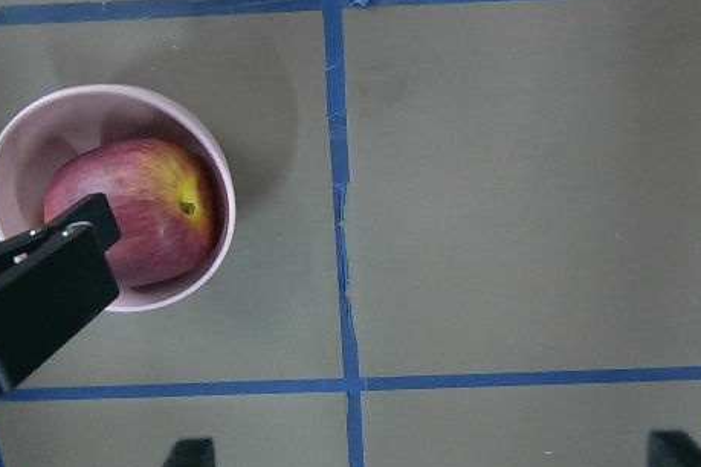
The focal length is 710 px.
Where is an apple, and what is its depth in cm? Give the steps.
Position in the image: (155, 185)
Edge pixels: (81, 156), (204, 259)
Span in pixels = √((204 − 81)² + (259 − 156)²) = 160 px
Real span ≈ 7.9 cm
Depth = focal length × real span / span in pixels = 710 × 7.9 / 160 = 35.1 cm
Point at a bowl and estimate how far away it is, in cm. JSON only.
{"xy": [71, 121], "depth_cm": 36.6}
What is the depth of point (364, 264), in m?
0.419
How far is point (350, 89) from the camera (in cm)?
38.1
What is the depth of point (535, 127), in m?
0.387
